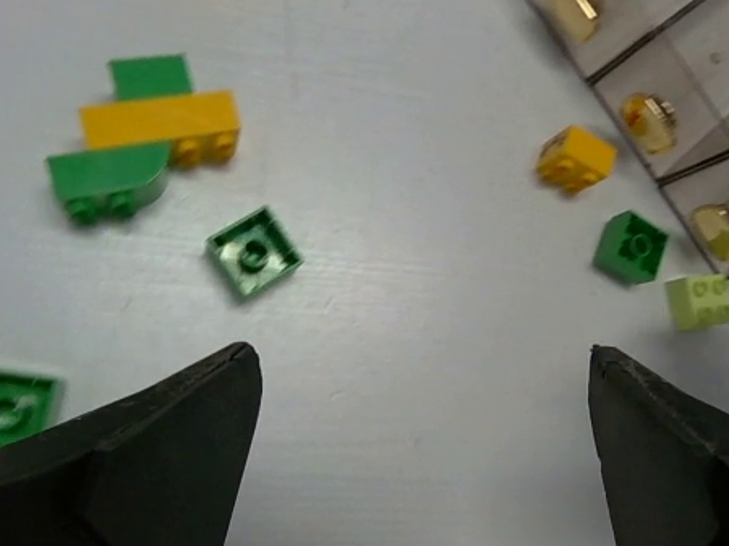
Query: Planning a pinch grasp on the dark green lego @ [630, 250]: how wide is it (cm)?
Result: 3.8
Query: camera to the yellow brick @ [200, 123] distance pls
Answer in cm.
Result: 28.0
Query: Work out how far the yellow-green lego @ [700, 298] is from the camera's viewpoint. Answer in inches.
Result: 15.3
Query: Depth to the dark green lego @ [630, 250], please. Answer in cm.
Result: 37.3
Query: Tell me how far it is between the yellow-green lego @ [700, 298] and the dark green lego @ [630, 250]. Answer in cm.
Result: 5.7
